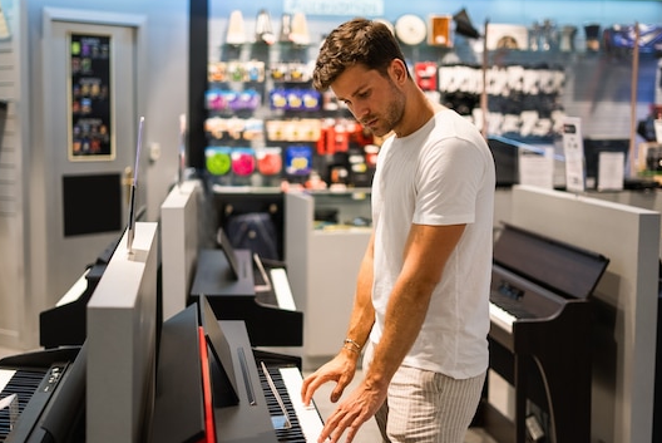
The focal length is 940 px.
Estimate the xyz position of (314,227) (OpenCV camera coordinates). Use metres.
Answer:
(-0.11, 0.04, 6.30)

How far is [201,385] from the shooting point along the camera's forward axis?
6.40 feet

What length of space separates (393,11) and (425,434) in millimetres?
6198

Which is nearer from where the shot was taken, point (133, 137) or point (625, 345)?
point (625, 345)

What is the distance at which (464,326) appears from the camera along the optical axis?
2.19 metres

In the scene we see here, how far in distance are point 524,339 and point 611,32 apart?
478 centimetres

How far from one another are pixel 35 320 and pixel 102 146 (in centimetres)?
146

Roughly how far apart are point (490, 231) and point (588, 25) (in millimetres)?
5933

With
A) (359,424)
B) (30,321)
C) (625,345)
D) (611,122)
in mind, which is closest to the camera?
(359,424)

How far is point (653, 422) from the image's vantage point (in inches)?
148

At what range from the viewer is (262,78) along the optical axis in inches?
306

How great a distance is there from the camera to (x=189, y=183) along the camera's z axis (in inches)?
207

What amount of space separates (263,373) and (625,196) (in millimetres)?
4660

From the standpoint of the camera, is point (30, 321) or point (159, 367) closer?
point (159, 367)

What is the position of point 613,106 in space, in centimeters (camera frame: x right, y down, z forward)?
(230, -94, 771)

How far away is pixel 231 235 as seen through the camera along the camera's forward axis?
7.69m

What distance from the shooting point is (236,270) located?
4427 mm

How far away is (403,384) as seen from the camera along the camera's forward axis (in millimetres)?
2246

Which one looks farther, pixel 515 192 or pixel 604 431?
pixel 515 192

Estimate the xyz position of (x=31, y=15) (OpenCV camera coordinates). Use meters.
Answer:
(-2.09, -1.44, 6.55)

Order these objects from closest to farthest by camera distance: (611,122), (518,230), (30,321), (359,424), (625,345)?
(359,424), (625,345), (518,230), (30,321), (611,122)

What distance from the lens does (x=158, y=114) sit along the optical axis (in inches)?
303

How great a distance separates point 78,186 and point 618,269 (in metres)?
4.51
